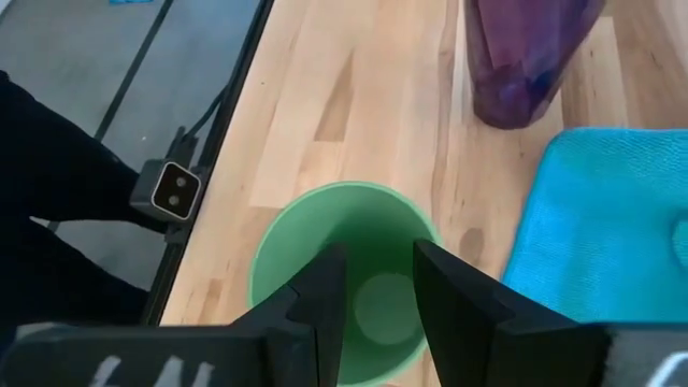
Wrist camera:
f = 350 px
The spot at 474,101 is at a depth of 286 millimeters.
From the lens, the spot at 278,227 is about 165 millimeters away.
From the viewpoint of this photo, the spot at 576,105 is 277 millimeters away.
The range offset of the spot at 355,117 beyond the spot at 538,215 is 82 millimeters.
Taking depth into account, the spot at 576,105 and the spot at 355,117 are 185 millimeters apart.
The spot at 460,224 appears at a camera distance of 264 millimeters.
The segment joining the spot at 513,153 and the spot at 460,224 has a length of 73 millimeters.
